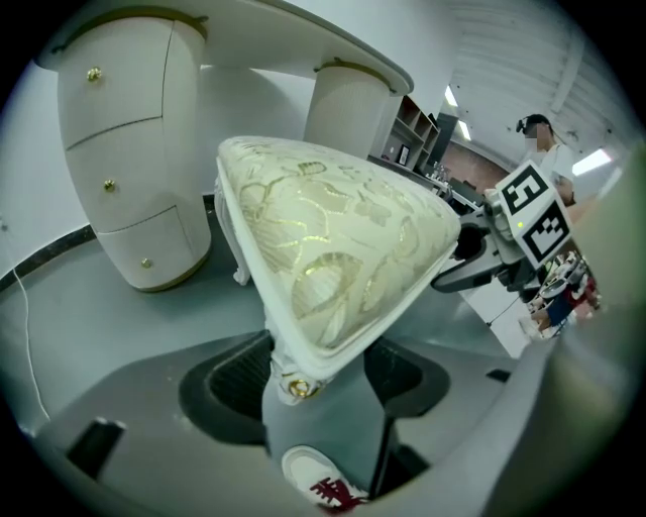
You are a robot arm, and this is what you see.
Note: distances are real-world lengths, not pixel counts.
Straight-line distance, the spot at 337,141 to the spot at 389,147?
104.2 cm

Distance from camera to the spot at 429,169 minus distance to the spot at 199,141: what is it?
230.6 cm

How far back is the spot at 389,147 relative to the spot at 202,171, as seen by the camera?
53.7 cm

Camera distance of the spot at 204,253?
48.3 cm

